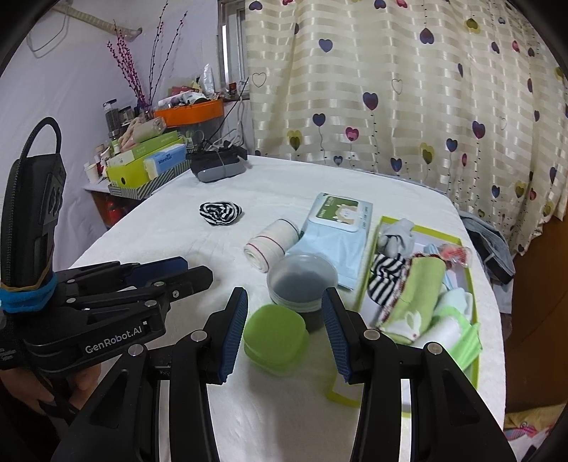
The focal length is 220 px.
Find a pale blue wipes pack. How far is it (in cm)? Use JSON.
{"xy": [334, 233], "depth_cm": 25.0}
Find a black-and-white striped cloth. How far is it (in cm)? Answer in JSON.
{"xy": [217, 214], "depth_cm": 37.5}
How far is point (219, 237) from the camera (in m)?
0.35
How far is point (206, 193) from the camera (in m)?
0.48
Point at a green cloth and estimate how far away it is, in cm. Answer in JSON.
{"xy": [409, 320], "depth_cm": 17.4}
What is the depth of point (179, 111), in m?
0.67
